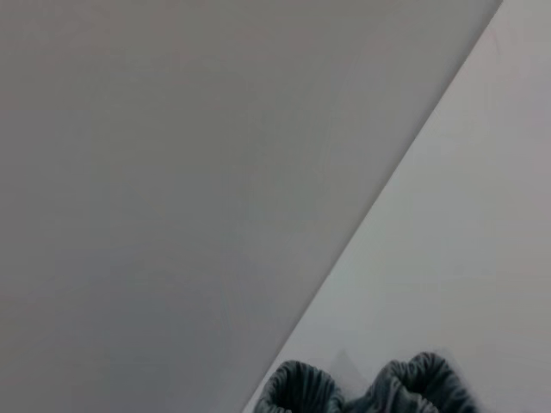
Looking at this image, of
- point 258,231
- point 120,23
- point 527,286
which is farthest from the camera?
point 258,231

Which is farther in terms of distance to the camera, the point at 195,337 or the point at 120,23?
the point at 195,337

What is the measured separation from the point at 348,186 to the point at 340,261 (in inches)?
2.12

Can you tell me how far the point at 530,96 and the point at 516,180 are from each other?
49 mm

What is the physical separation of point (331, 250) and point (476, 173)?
0.12 metres

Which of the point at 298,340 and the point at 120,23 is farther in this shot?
the point at 298,340

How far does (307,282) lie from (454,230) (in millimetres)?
121

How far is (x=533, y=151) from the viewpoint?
0.26 metres

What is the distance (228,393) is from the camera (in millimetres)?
382

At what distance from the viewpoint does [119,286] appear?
321mm

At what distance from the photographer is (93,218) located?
30.0 cm

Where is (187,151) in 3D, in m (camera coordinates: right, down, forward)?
(-0.055, -0.032, 0.303)

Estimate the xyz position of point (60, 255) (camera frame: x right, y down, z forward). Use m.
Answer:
(-0.127, 0.028, 0.302)

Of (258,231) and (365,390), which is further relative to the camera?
(258,231)

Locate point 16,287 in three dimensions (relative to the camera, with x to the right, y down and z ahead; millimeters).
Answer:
(-151, 46, 301)

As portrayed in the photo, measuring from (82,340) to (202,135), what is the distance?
5.85 inches

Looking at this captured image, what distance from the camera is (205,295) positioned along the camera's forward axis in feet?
1.13

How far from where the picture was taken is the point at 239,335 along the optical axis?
0.36 meters

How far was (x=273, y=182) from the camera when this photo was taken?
12.96 inches

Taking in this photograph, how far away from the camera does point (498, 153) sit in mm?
276

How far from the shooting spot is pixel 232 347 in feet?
1.20

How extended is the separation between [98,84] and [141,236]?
91 millimetres

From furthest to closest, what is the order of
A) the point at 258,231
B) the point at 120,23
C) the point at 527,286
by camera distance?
the point at 258,231, the point at 120,23, the point at 527,286
